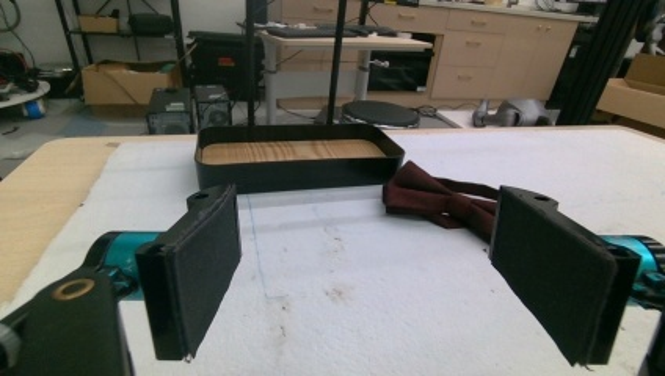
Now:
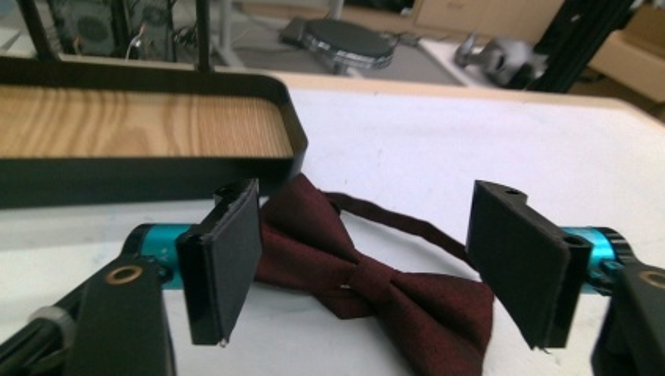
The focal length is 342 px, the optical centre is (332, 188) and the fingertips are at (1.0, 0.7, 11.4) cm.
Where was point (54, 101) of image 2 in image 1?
[256, 147]
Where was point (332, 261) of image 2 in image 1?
[438, 196]
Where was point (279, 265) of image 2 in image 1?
[409, 199]
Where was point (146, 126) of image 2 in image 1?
[307, 154]
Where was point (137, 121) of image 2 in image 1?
[301, 152]
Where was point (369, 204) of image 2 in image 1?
[446, 180]
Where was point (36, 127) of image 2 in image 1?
[256, 158]
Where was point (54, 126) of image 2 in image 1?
[263, 157]
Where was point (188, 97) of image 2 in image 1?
[321, 141]
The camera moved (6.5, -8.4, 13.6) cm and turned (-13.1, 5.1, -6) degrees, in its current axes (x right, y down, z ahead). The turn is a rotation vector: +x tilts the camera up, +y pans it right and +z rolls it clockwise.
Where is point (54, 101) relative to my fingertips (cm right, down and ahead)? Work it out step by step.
In image 1: (256, 147)
Lens distortion: small
With the camera's turn undone = (256, 147) rotated by (13.1, -5.1, 6) degrees = (227, 52)
Disparity in x = 227 - 54 = 173 px
Pixels from centre = 227 - 332 = -105 px
Depth = (focal length × move right - pixels from centre × move ahead) / disparity = (342 × 6.5 - (-105) × 13.6) / 173 = (2223 - (-1428)) / 173 = 3651 / 173 = 21.1 cm
Right of the camera ≈ -17.4 cm
Down from the camera ≈ -5.5 cm
Offset = (right, down, depth) - fingertips = (-17.4, -5.5, 21.1) - (1.0, 0.7, 11.4) = (-18.4, -6.2, 9.7) cm
Between the fingers? no
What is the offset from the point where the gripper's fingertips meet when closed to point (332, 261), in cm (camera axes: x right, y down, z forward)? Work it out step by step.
In image 1: (438, 196)
Lens distortion: small
With the camera's turn undone = (438, 196) rotated by (13.1, -5.1, 6) degrees = (410, 127)
Disparity in y = 127 - 261 = -134 px
Pixels from centre = 127 - 188 = -61 px
Depth = (focal length × move down - pixels from centre × move ahead) / disparity = (342 × (-8.4) - (-61) × 13.6) / (-134) = (-2872.8 - (-829.6)) / (-134) = -2043.2 / (-134) = 15.2 cm
Right of the camera = (x - centre x) × depth / focal length = (332 - 332) × 15.2 / 342 = 0.0 cm
Down from the camera = (y - centre y) × depth / focal length = (261 - 188) × 15.2 / 342 = 3.2 cm
Offset = (right, down, depth) - fingertips = (0.0, 3.2, 15.2) - (1.0, 0.7, 11.4) = (-1.0, 2.5, 3.8) cm
Between the fingers? no
